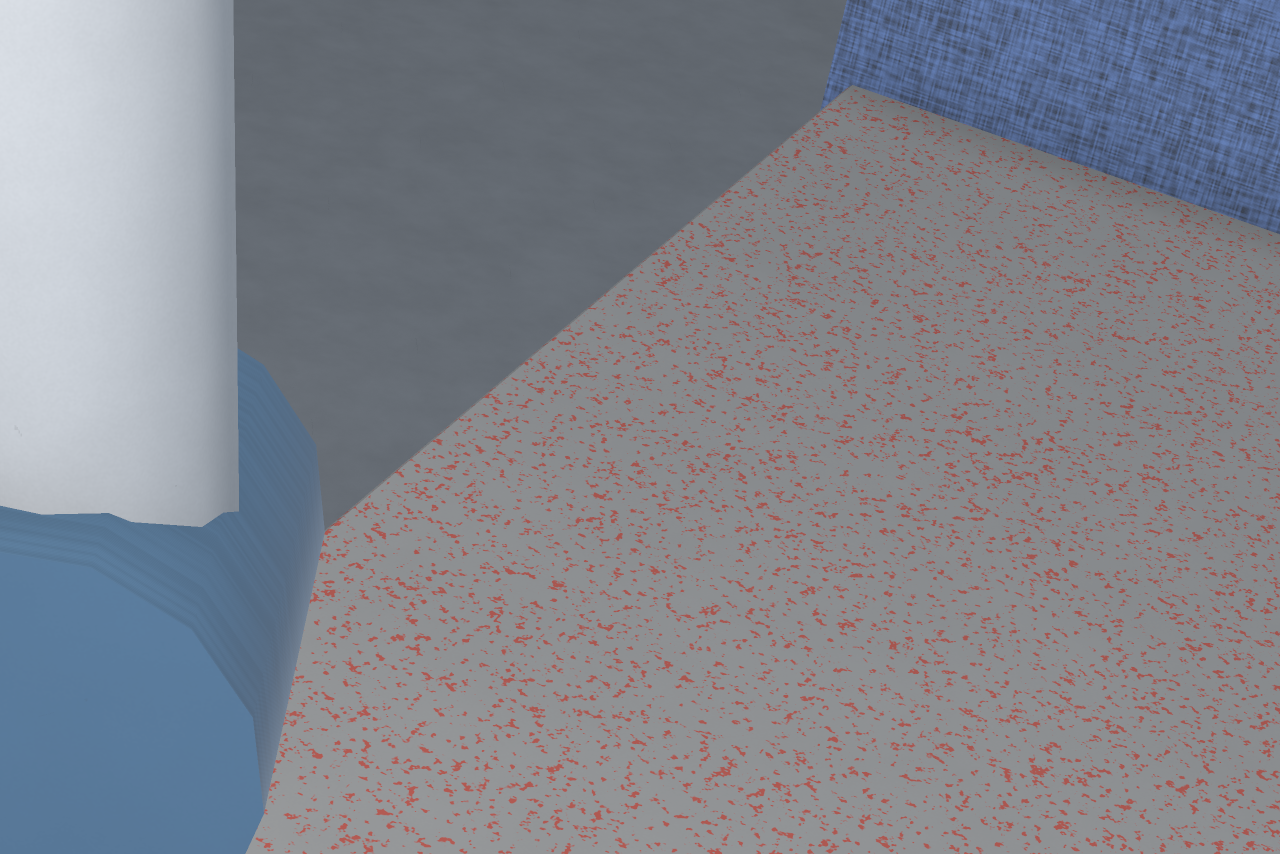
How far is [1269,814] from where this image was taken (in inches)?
40.56

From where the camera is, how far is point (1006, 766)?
1.025 m

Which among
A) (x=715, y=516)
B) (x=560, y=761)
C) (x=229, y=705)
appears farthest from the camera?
(x=715, y=516)

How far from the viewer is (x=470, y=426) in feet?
3.763

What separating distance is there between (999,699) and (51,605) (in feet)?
1.625

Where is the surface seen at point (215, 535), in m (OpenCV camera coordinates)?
(-0.085, 0.022, 0.654)

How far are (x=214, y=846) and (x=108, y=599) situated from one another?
0.059 meters

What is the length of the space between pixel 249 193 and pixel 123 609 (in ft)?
7.253

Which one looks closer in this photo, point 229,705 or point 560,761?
point 229,705

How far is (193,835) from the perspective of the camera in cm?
64.7

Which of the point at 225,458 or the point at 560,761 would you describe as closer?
the point at 225,458

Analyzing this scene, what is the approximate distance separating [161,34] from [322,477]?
1.829m

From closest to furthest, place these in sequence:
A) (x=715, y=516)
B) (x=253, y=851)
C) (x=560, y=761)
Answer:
(x=253, y=851) < (x=560, y=761) < (x=715, y=516)

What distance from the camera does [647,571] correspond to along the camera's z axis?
42.72 inches

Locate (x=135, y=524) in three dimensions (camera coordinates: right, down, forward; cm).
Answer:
(-9.8, 1.9, 63.9)

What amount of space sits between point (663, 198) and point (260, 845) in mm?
2078

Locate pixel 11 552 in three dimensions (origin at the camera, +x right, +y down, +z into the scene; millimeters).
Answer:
(-118, 24, 617)

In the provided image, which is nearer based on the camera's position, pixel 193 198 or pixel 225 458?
pixel 193 198

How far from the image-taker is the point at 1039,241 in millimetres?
1381

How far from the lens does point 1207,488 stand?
1215 mm

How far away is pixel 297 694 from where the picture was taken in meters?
0.983

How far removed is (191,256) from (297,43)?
251.8cm

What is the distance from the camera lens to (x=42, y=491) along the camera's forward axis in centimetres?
62.9
